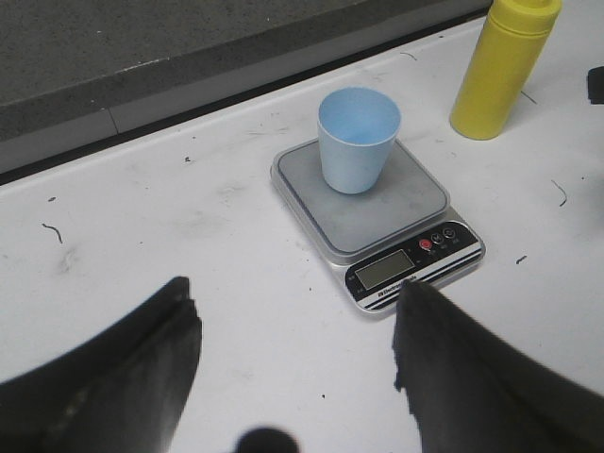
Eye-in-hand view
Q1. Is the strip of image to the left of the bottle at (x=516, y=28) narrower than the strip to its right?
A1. no

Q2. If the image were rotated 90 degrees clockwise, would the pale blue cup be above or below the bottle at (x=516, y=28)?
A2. above

